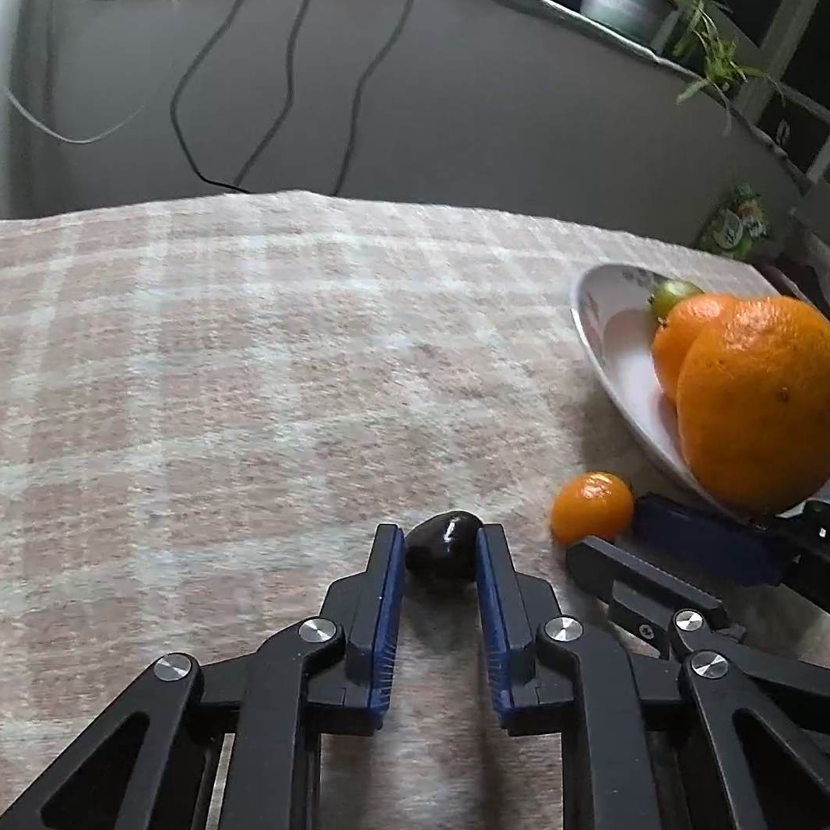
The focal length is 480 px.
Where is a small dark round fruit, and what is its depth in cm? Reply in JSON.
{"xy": [438, 546], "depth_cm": 12.1}
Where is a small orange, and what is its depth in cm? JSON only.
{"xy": [594, 504], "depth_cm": 14.5}
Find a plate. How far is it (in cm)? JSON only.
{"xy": [615, 325], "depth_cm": 22.7}
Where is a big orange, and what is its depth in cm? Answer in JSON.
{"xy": [767, 388], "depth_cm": 11.3}
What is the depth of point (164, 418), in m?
0.136
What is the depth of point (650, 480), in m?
0.186
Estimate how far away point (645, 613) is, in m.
0.111
